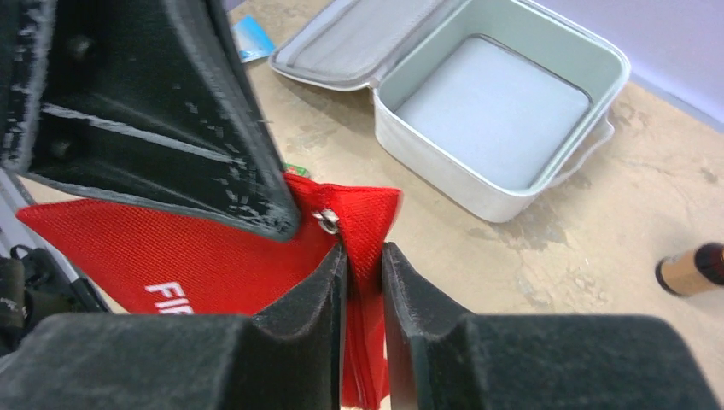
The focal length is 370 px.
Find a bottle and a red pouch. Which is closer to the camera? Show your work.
Bottle: pixel (690, 272), depth ~ 37.2 cm
Red pouch: pixel (174, 264), depth ~ 14.7 cm
Comparison: 14.7 < 37.2
Answer: red pouch
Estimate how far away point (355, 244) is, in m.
0.132
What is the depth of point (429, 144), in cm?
40.1
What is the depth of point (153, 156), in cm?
11.4
